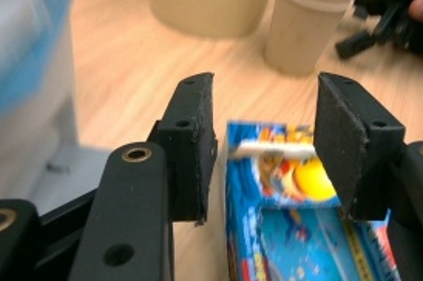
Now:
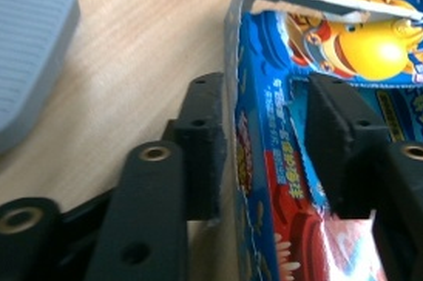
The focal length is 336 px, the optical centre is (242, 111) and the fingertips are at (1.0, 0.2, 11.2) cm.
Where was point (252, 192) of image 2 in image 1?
out of view
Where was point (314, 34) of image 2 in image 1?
[276, 172]
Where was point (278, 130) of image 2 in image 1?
[252, 245]
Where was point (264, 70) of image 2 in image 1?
[242, 202]
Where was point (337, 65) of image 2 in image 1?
[293, 191]
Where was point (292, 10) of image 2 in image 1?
[262, 154]
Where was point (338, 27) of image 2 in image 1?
[295, 161]
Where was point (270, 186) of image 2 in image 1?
out of view
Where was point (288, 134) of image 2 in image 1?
[258, 248]
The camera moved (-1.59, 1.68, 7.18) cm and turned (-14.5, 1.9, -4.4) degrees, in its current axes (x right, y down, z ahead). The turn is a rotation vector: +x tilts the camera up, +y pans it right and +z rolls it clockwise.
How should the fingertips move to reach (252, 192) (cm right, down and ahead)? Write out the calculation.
Match in image 1: out of view, so can't triangulate
Estimated depth ≈ 10.3 cm
Right of the camera = (x - centre x) · depth / focal length = (252 - 242) · 10.3 / 336 = 0.3 cm
Down from the camera = (y - centre y) · depth / focal length = (192 - 111) · 10.3 / 336 = 2.5 cm
From the fingertips = (right, down, depth) - fingertips = (0.3, 2.5, 10.3) - (1.0, 0.2, 11.2) = (-0.7, 2.3, -0.9) cm
Between the fingers? no
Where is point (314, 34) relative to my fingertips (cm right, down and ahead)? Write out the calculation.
Match in image 1: (276, 172)
Lens distortion: small
Corrected for the turn = (276, 172) rotated by (14.5, -1.9, 4.4) degrees = (263, 88)
Parallax in y = 88 - 34 = 54 px
Pixels from centre = 88 - 111 = -23 px
Depth = (focal length · move down - pixels from centre · move ahead) / parallax = (336 · 1.68 - (-23) · 7.18) / 54 = (564.48 - (-165.14)) / 54 = 729.62 / 54 = 13.5 cm
Right of the camera = (x - centre x) · depth / focal length = (314 - 242) · 13.5 / 336 = 2.9 cm
Down from the camera = (y - centre y) · depth / focal length = (34 - 111) · 13.5 / 336 = -3.1 cm
From the fingertips = (right, down, depth) - fingertips = (2.9, -3.1, 13.5) - (1.0, 0.2, 11.2) = (1.9, -3.3, 2.3) cm
Between the fingers? no
